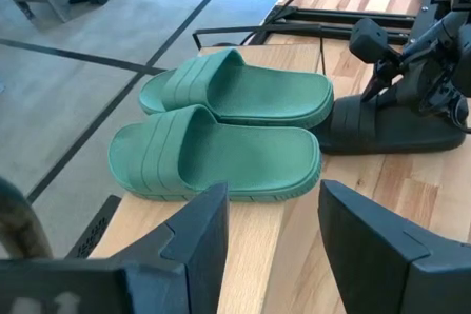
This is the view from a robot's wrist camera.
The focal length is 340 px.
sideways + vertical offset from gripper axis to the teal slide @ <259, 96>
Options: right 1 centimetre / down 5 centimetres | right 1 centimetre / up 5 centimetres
right 1 centimetre / down 5 centimetres
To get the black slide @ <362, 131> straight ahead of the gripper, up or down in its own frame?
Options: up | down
down
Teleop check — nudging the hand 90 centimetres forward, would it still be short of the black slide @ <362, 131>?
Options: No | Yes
No
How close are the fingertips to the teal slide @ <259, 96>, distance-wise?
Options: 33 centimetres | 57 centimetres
33 centimetres
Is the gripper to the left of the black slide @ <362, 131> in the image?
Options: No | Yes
Yes
